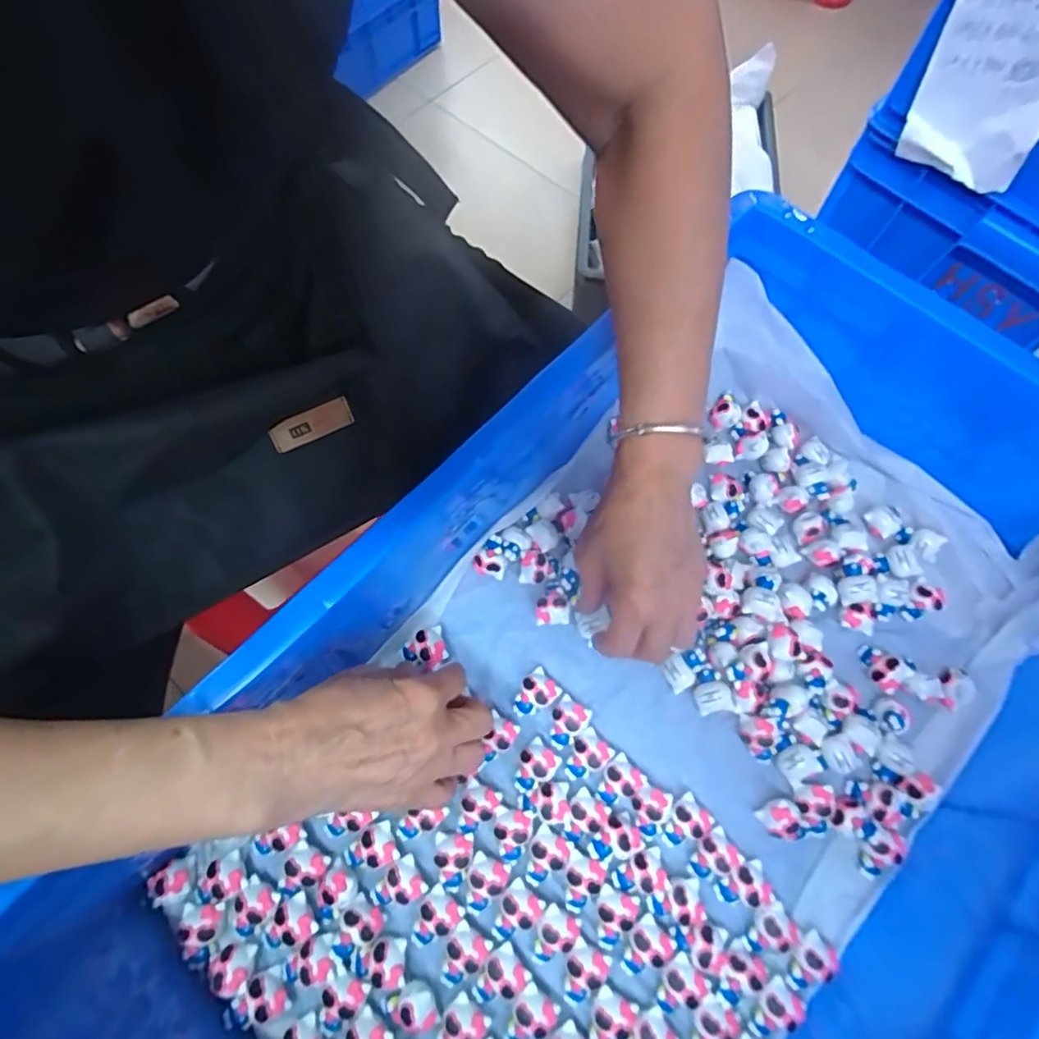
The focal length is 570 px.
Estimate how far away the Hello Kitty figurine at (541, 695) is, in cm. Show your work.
Edge pixels: (513, 712), (554, 680)
True span ~ 3.8 cm
Apparent span = sqrt((554 - 513)**2 + (712 - 680)**2) = 52 px
Depth = focal length * true span / apparent span = 570 * 3.8 / 52 = 41.7 cm
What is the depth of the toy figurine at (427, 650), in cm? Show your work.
Edge pixels: (402, 657), (446, 644)
True span ~ 3.4 cm
Apparent span = sqrt((446 - 402)**2 + (657 - 644)**2) = 46 px
Depth = focal length * true span / apparent span = 570 * 3.4 / 46 = 42.1 cm
